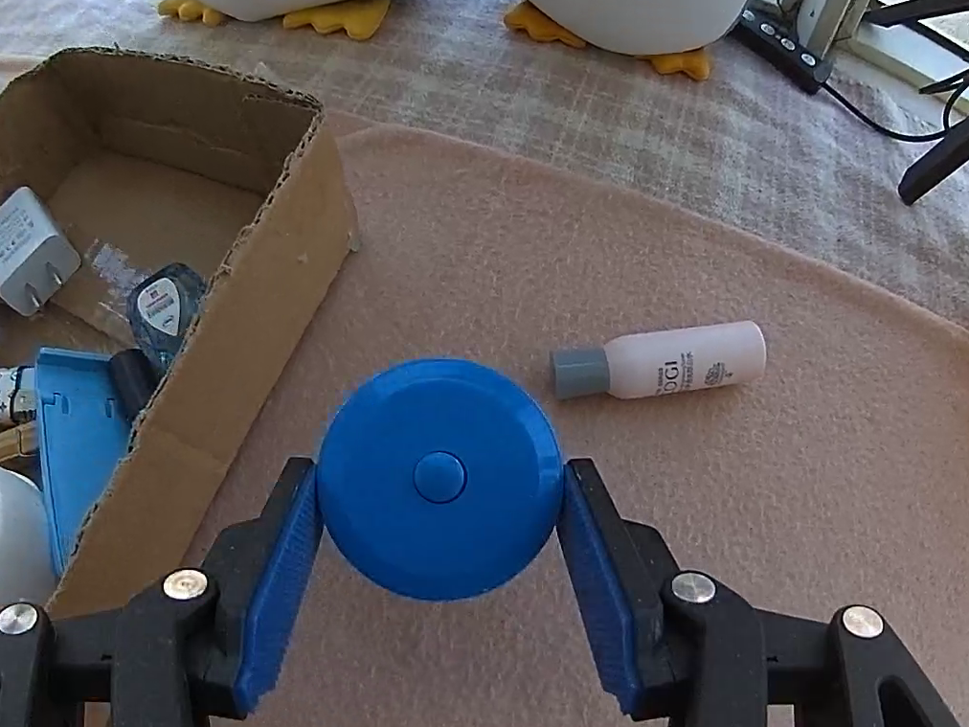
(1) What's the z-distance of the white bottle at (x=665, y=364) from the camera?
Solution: Its depth is about 17.3cm.
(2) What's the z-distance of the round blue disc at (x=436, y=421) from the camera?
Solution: Its depth is about 11.2cm.
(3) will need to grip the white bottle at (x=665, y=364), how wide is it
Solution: I'd put it at 2.0cm.
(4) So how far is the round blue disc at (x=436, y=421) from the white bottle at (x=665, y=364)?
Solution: I get 9.3cm.
